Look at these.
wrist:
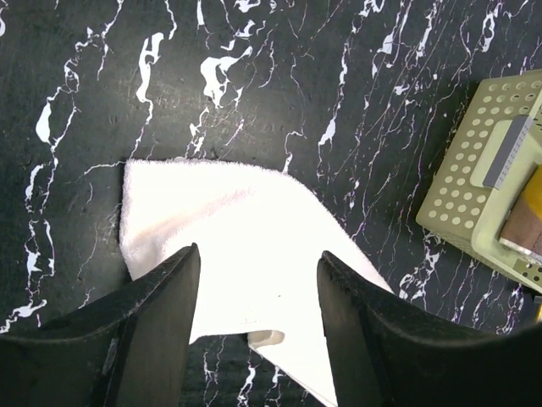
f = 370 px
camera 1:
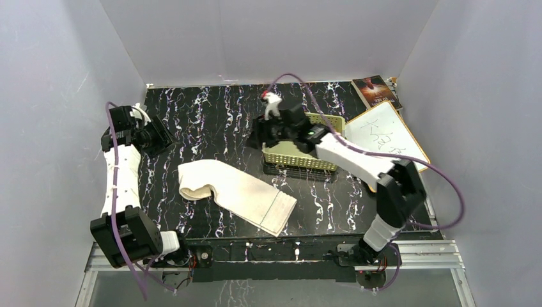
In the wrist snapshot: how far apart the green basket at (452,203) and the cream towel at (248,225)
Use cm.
24.0

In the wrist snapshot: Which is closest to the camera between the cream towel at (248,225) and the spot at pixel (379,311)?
spot at pixel (379,311)

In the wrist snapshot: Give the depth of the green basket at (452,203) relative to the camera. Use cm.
41.2

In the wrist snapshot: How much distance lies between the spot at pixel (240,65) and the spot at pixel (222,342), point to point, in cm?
25.8

